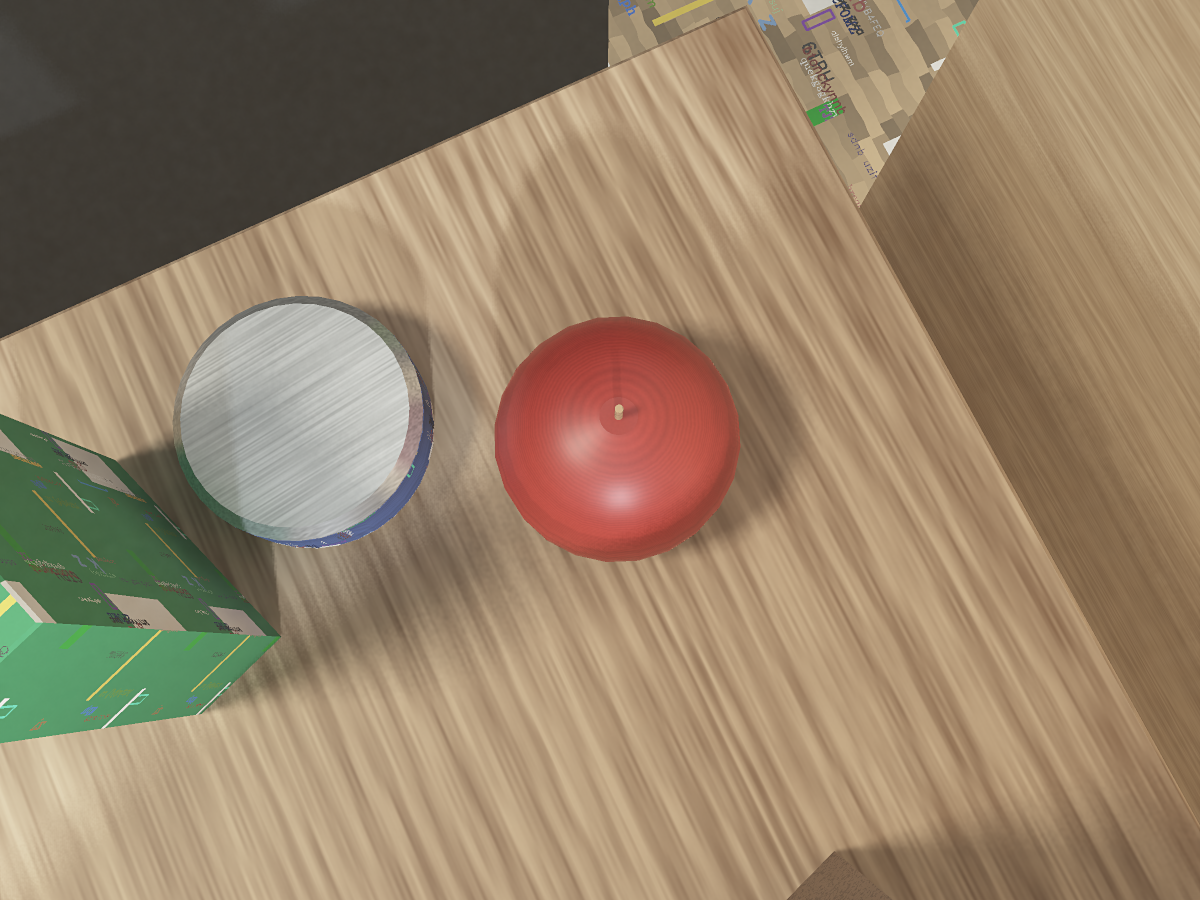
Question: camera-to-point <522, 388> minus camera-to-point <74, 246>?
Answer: -30.8 cm

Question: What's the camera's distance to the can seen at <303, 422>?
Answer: 38.3 cm

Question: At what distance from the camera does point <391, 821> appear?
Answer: 39.3 cm

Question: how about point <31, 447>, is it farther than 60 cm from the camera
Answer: No

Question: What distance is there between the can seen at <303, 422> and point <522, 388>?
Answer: 8.0 cm

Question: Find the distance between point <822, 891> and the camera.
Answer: 36.6 cm

